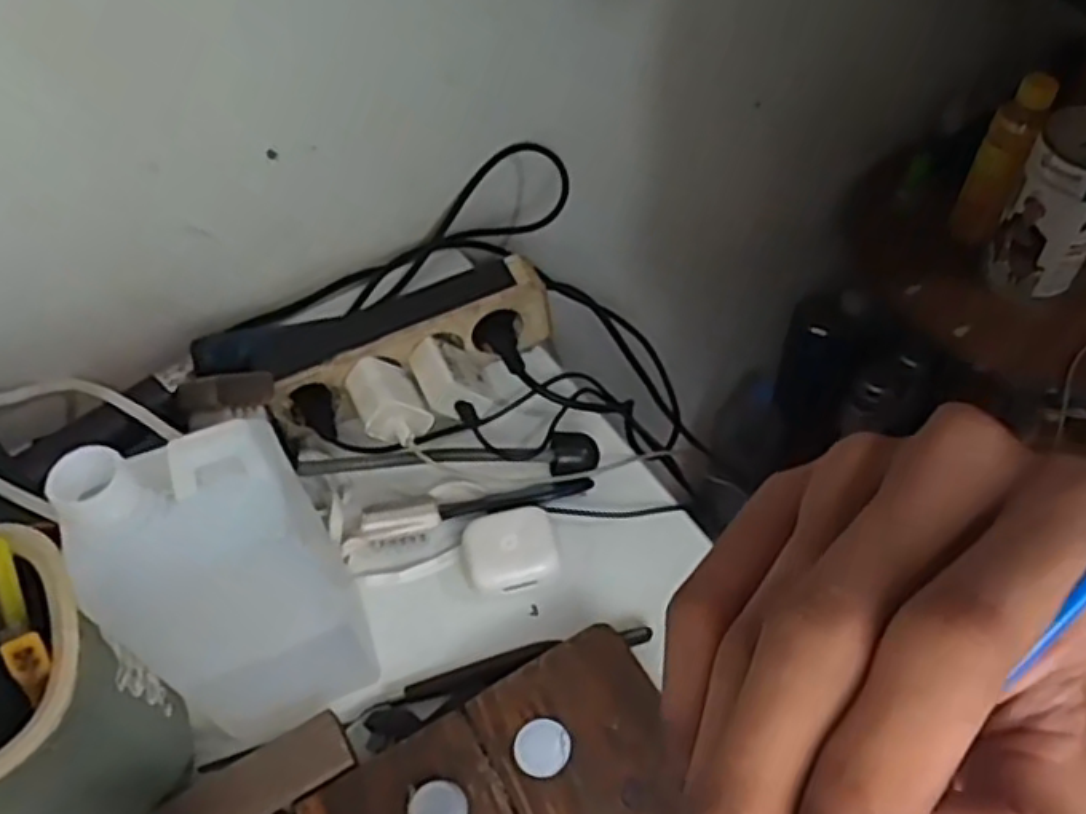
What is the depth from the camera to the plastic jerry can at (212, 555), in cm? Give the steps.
Opposite edges: (104, 446), (257, 740)
Real span parallel to the image plane ≈ 15.6 cm
Apparent span = √((257 − 104)² + (740 − 446)²) = 331 px
Focal length ≈ 890 px
Distance = focal length × real span ÷ apparent span = 890 × 15.6 ÷ 331 = 41.9 cm
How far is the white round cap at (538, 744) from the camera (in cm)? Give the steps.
Opposite edges: (542, 717), (542, 779)
Real span parallel to the image plane ≈ 3.0 cm
Apparent span = 779 − 717 = 62 px
Distance = focal length × real span ÷ apparent span = 890 × 3.0 ÷ 62 = 43.1 cm
